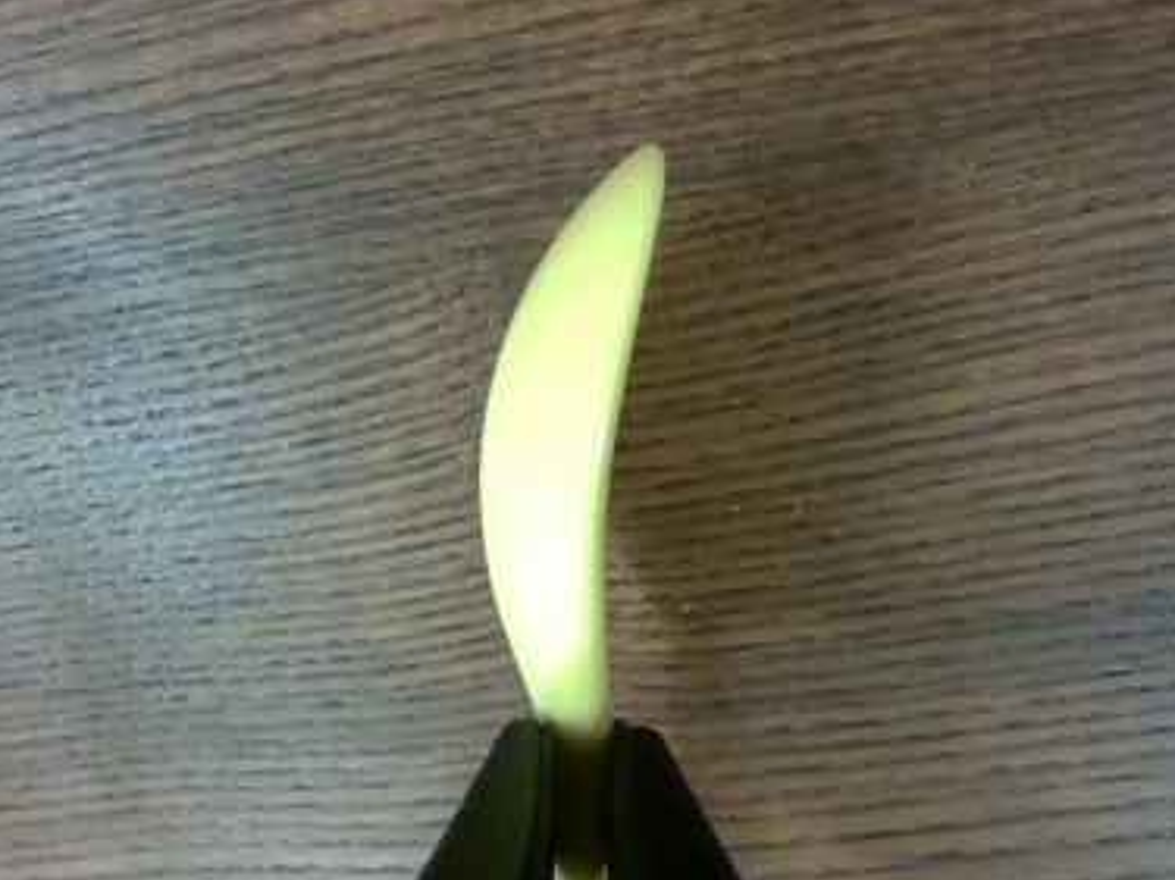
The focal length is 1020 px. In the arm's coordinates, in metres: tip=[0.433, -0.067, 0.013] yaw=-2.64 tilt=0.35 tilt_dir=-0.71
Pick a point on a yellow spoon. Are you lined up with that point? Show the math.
Yellow spoon: pixel (565, 355)
Going straight down, the gripper lands at: (604, 680)
Offset right in the picture ≈ 0.000 m
Offset up in the picture ≈ 0.039 m
Picture right, in the arm's axes = (cos(yaw), sin(yaw)) = (cos(-2.64), sin(-2.64)) = (-0.877, -0.481)
Picture up, in the arm's axes = (-sin(yaw), cos(yaw)) = (0.481, -0.877)
Move = offset right * picture right + offset up * picture up = 0.000 * (-0.877, -0.481) + 0.039 * (0.481, -0.877) = (0.019, -0.034) m
Goal = tip + move = (0.433, -0.067) + (0.019, -0.034) = (0.452, -0.101) m
Distance to move = sqrt(0.019^2 + (-0.034)^2) = 0.039 m
Lined up (within 0.02 m)? 0.039 >= 0.02, so no
